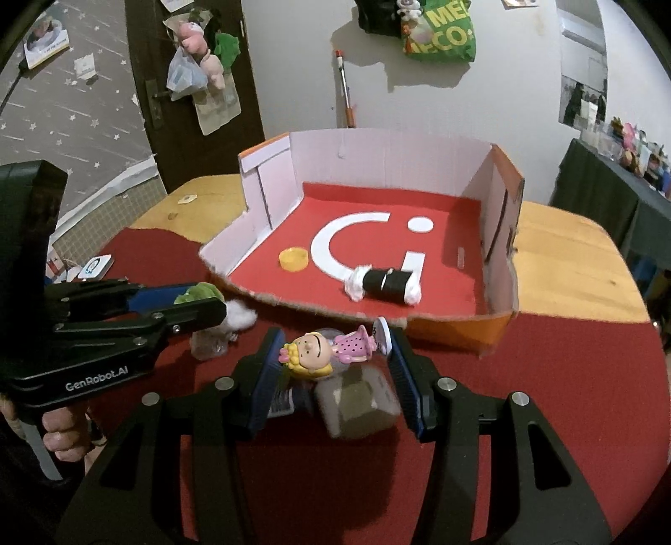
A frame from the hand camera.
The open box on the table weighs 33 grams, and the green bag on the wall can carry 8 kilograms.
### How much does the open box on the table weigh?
The open box weighs 33 grams.

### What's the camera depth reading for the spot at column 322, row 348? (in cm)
11 cm.

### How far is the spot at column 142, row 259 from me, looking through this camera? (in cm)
34 cm.

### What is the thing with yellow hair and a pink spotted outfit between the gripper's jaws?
A small toy doll figure

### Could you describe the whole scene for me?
A black gripper holds a small doll-like figure above a table with a red covering, and another gripper reaches in from the left. Behind them is a shallow open box with a red bottom, holding white shapes, a yellow disc and a black-and-white bundle. In the background are a white wall with a green bag hanging on it, a dark door with soft toys, and a dark-covered table full of small items.

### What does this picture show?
It shows a gripper holding a small toy figure over a red-covered table, with an open red-bottomed box behind it.

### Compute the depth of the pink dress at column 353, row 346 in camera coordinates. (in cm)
11 cm.

